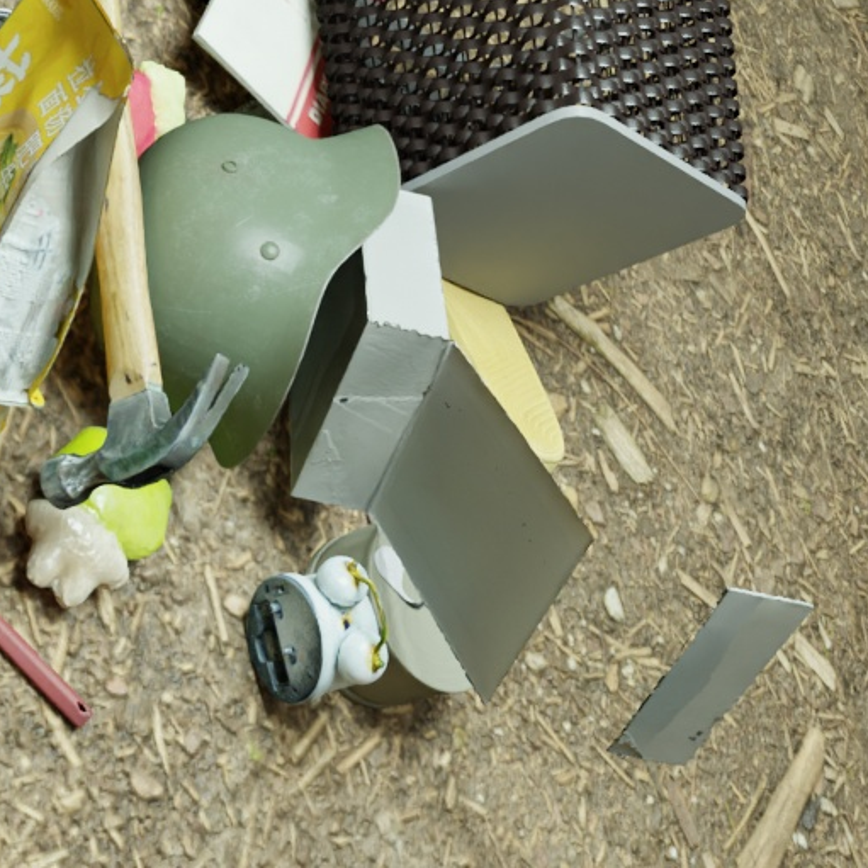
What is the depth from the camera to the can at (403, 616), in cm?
108.6
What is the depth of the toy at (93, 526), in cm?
96.8
